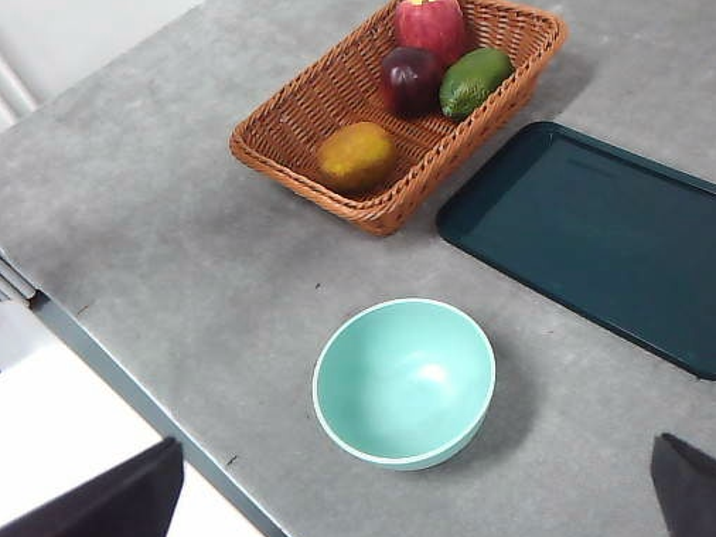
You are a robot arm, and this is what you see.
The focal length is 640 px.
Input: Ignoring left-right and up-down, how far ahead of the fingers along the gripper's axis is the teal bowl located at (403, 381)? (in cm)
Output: 30.7 cm
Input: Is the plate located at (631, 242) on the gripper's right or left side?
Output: right
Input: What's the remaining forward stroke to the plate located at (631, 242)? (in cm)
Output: 38.2 cm
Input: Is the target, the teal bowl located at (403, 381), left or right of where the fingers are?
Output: left
